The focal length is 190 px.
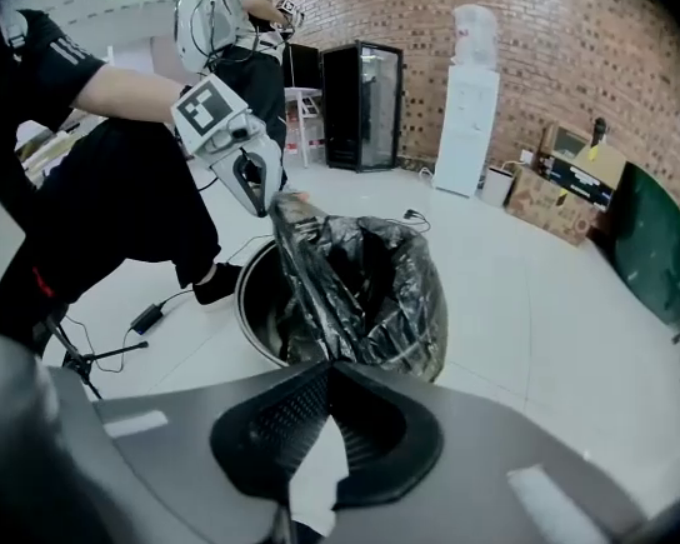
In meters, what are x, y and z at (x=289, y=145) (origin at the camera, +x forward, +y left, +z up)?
(1.659, 0.507, 1.285)

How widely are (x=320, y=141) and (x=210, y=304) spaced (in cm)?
192.9

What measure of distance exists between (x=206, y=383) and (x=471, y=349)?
70.0 centimetres

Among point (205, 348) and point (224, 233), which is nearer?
point (205, 348)

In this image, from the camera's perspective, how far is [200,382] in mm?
376

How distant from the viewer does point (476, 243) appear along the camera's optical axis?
779mm

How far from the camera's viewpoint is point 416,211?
2.933 ft

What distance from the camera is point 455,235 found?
0.821 m

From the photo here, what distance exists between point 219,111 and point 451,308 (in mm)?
688

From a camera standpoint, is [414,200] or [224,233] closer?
[224,233]

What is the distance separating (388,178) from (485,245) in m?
0.976

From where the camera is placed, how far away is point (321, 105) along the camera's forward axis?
59.53 inches

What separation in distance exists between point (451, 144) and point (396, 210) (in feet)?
2.211

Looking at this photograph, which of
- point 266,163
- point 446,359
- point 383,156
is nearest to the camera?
point 266,163

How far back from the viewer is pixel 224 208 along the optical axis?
1105 millimetres

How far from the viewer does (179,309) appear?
0.528 meters

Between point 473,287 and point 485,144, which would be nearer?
point 473,287

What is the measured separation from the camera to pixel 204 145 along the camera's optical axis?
188 mm

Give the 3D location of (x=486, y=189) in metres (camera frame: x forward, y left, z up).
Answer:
(1.097, -1.061, 0.588)

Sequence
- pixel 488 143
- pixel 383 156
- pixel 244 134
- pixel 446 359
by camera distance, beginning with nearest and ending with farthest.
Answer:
pixel 244 134, pixel 446 359, pixel 488 143, pixel 383 156

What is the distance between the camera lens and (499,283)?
59.7 centimetres

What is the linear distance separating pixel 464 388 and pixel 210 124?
0.675 meters

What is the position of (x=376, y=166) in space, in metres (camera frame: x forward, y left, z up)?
(1.579, -0.343, 0.961)
